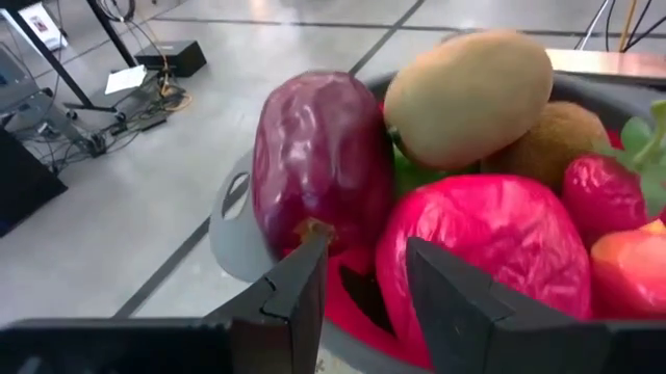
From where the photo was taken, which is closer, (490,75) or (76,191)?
(490,75)

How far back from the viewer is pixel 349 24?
2975 millimetres

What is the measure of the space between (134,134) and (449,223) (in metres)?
2.813

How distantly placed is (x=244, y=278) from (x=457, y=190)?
8.9 cm

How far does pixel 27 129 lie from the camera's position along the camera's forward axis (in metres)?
2.190

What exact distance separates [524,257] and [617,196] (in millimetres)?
46

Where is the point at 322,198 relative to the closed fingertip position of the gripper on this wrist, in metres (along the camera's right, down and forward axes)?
(-0.015, -0.016, 0.013)

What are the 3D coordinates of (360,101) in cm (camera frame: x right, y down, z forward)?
(1.0, -3.7, 13.9)

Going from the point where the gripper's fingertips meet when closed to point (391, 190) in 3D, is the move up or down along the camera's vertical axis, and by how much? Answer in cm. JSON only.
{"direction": "up", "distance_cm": 1.9}

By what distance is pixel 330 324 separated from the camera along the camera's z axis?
0.114 metres

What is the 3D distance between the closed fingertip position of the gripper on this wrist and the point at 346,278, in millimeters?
30

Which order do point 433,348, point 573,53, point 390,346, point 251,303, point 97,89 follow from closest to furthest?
point 251,303 < point 433,348 < point 390,346 < point 573,53 < point 97,89

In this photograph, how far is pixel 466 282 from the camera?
0.073 m

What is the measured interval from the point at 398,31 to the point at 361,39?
0.301 meters

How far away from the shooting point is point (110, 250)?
1696 millimetres

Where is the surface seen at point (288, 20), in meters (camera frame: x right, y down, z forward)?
(-0.470, -1.697, 3.346)

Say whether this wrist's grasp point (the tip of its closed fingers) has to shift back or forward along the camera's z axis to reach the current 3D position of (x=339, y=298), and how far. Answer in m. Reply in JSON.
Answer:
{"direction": "forward", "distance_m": 0.019}

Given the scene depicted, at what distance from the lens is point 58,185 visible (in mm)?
2092

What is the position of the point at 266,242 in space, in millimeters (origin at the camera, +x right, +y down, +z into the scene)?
(-29, 22, 141)

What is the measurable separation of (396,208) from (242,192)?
0.295ft

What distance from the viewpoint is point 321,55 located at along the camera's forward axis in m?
2.692

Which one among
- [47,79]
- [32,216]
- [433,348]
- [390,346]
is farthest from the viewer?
[47,79]

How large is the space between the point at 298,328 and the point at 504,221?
74 millimetres

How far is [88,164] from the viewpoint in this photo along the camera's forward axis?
7.537ft

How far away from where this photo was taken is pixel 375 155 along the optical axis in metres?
0.133

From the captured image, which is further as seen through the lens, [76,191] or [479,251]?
[76,191]
